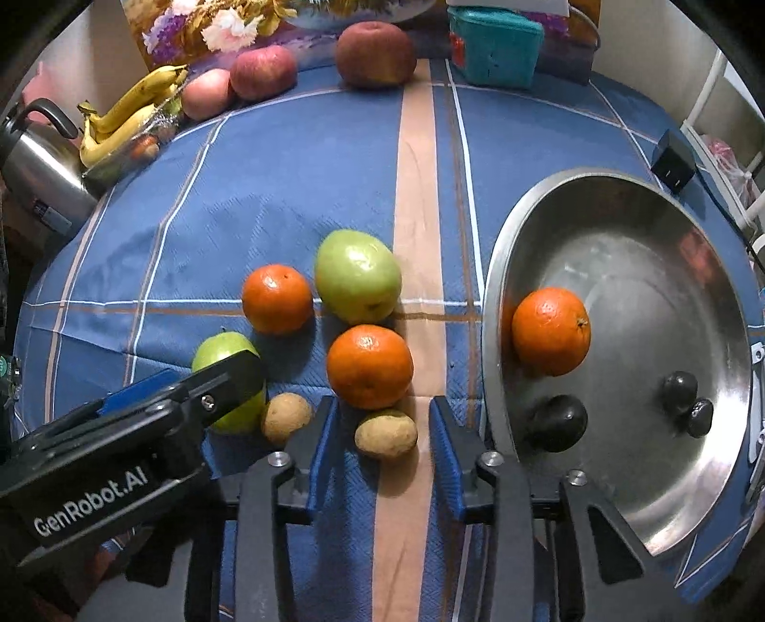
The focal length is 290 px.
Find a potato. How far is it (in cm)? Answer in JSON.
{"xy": [386, 434], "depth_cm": 11.3}
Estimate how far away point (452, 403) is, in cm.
13.1
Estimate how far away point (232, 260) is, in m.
0.169
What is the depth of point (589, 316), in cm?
13.4
